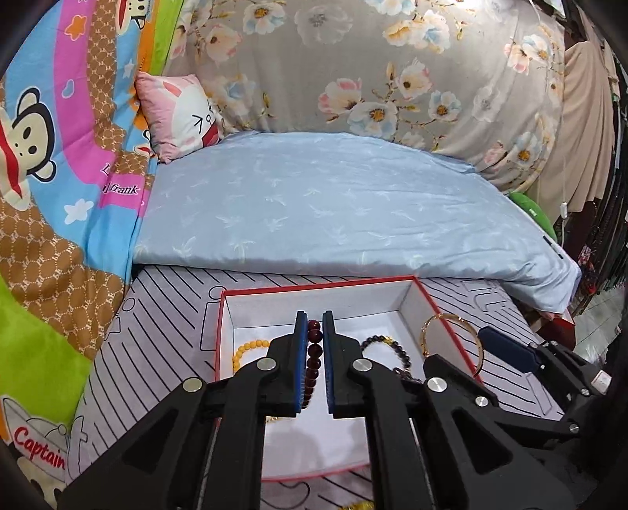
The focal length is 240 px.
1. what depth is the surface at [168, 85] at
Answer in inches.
21.1in
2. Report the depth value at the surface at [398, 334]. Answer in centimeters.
28.3cm
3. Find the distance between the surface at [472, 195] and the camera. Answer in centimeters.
70.8cm
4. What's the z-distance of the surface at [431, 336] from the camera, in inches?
9.7in
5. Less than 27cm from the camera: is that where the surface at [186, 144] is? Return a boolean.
False
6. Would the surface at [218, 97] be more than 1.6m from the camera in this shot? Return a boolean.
False
